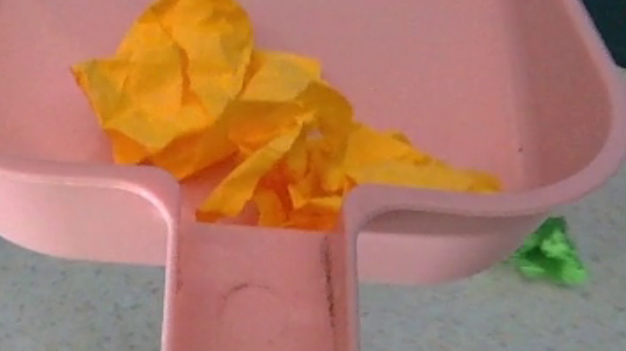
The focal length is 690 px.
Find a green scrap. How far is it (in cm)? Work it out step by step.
Pixel: (549, 255)
Opposite edges: (517, 271), (574, 247)
Size in pixels = √((574 − 517)² + (271 − 247)²) = 62 px
Physical size ≈ 3.5 cm
Distance = focal length × physical size ÷ size in pixels = 690 × 3.5 ÷ 62 = 39.0 cm
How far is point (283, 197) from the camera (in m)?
0.132
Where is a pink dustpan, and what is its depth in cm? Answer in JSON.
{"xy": [444, 18], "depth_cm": 17.5}
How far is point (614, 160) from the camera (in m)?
0.112
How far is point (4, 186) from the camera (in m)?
0.101
